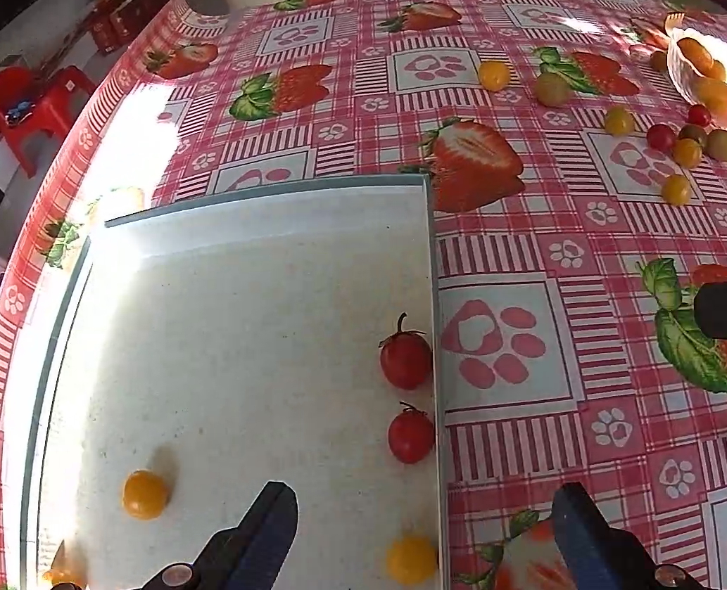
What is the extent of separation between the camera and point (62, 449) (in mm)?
189

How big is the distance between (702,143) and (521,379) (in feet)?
0.756

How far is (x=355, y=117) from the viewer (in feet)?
0.953

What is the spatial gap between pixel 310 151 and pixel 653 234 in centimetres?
21.8

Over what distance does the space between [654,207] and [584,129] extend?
0.077 metres

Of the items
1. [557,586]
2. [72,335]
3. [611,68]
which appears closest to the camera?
[557,586]

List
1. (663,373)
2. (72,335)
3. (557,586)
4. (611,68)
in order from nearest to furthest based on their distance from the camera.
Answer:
(557,586), (663,373), (72,335), (611,68)

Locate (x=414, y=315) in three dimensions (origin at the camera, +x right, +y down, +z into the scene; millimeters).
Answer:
(23, 9, 200)

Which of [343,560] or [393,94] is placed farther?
[393,94]

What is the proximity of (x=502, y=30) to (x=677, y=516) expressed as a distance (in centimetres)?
41.2

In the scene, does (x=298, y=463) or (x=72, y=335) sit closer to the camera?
(x=298, y=463)

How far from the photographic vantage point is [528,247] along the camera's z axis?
21.3cm

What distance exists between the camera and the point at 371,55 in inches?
13.40

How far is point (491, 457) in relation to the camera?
0.534ft

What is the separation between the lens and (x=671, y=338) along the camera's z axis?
0.174 m

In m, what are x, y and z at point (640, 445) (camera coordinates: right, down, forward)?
(0.120, 0.062, 0.152)

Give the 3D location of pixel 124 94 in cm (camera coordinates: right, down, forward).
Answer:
(-22.7, -19.7, 33.4)

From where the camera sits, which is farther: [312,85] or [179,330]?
[312,85]

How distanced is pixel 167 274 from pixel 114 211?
0.098 metres

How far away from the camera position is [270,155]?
284 millimetres

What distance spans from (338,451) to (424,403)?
0.041m

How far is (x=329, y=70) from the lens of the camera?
1.103 ft

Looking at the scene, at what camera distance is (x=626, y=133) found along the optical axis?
24.3cm
